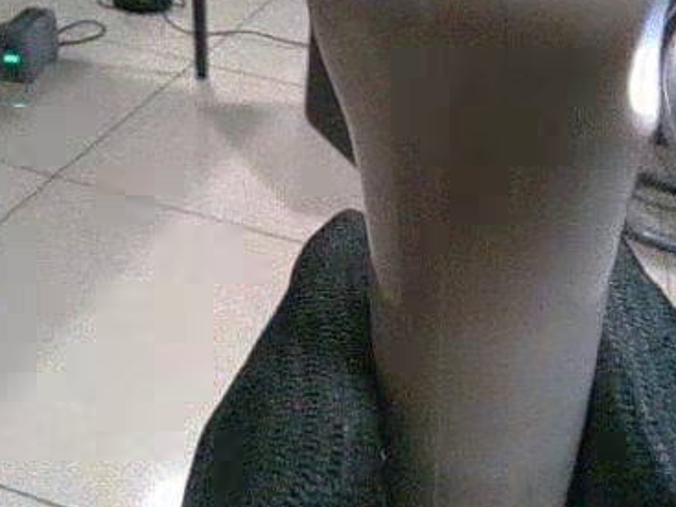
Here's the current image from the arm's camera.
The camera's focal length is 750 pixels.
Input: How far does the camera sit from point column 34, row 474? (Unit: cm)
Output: Approx. 84.9 centimeters
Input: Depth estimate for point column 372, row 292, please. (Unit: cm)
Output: Approx. 6.3 centimeters
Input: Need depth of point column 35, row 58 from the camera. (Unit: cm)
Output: Approx. 144.8 centimeters
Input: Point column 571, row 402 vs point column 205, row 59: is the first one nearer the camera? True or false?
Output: True
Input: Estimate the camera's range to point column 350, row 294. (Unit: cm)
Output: Approx. 6.9 centimeters
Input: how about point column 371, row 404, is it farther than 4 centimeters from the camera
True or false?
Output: True
